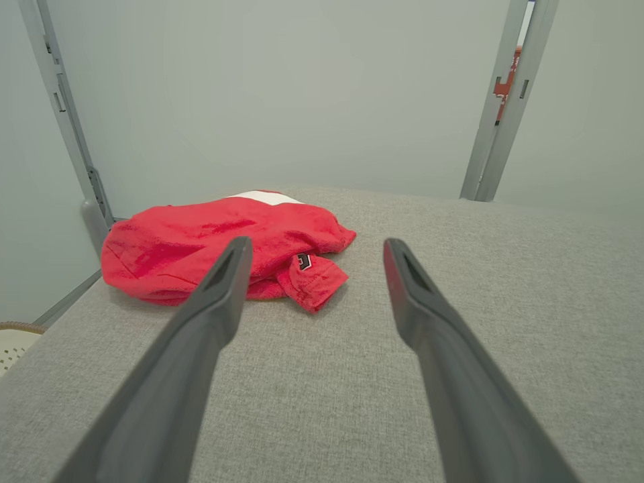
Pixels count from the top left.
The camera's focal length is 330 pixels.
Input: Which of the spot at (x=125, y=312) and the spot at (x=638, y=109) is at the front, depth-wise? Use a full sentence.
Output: Between the spot at (x=125, y=312) and the spot at (x=638, y=109), the one more in the foreground is the spot at (x=125, y=312).
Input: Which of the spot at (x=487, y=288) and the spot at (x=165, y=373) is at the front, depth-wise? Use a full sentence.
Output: Between the spot at (x=487, y=288) and the spot at (x=165, y=373), the one more in the foreground is the spot at (x=165, y=373).
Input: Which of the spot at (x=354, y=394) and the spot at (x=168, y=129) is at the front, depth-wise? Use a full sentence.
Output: Between the spot at (x=354, y=394) and the spot at (x=168, y=129), the one more in the foreground is the spot at (x=354, y=394).
